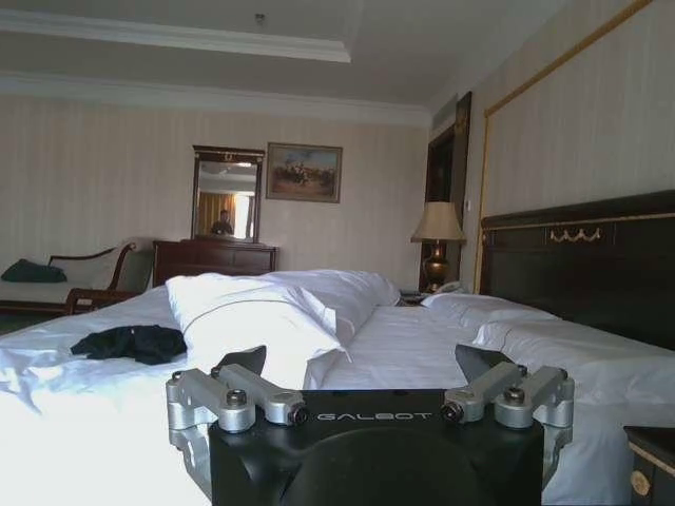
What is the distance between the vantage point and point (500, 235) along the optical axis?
8.425ft

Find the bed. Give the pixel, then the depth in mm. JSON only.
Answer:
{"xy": [401, 337], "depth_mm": 1728}

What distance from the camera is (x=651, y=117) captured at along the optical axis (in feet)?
5.00

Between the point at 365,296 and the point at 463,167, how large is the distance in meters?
1.94

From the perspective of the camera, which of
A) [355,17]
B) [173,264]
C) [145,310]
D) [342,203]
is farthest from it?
[342,203]

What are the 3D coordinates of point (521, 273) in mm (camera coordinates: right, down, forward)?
(1013, 78, 2307)

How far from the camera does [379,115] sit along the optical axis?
4.42 meters

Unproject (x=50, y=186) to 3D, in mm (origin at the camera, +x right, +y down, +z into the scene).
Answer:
(-2940, -750, 4212)

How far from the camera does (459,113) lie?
11.411ft

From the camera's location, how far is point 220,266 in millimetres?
3923

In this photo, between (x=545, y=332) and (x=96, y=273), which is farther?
(x=96, y=273)

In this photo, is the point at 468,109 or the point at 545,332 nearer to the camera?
the point at 545,332

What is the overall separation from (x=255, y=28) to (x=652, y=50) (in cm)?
268.3

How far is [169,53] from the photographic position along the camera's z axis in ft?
11.38

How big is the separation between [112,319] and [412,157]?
11.880 feet

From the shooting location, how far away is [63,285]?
12.696ft

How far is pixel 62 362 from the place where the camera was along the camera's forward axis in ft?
3.25

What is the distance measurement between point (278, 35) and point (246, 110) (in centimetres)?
115.4
